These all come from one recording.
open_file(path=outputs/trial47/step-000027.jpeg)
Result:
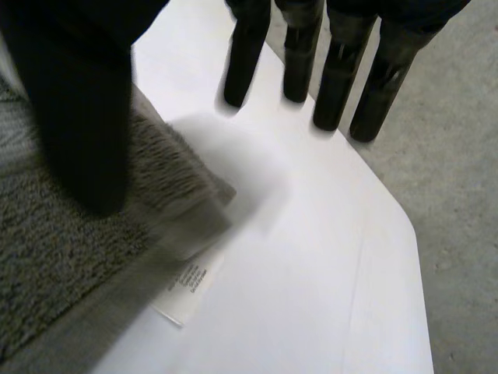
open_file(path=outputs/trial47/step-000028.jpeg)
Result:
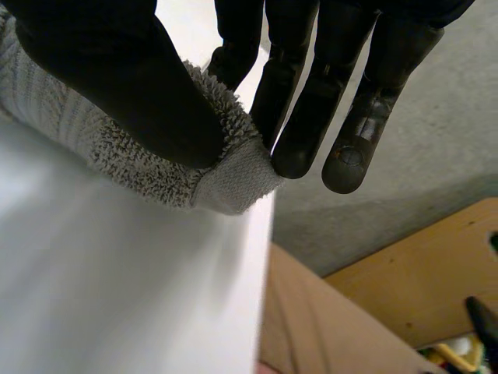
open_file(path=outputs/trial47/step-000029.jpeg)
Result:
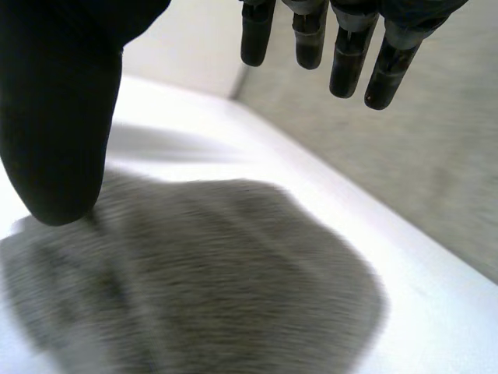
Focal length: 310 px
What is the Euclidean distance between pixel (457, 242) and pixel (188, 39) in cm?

72.4 cm

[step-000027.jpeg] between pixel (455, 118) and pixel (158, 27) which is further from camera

Pixel (455, 118)

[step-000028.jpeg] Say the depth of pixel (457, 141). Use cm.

67.9 cm

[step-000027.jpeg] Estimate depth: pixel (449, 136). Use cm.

48.7 cm

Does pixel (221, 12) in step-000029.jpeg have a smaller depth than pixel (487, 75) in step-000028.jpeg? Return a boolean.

False

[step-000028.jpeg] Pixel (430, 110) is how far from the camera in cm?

65.3 cm

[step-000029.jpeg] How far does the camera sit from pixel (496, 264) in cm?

52.8 cm

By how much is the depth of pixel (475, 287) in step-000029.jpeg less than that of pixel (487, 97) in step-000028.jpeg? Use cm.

13.2 cm

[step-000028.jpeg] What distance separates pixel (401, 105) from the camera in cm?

66.2 cm

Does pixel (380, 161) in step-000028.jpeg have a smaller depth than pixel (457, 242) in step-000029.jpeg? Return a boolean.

False

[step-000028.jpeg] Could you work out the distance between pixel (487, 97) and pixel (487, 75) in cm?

4.8 cm

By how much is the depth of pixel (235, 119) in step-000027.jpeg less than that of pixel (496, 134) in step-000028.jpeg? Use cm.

33.0 cm

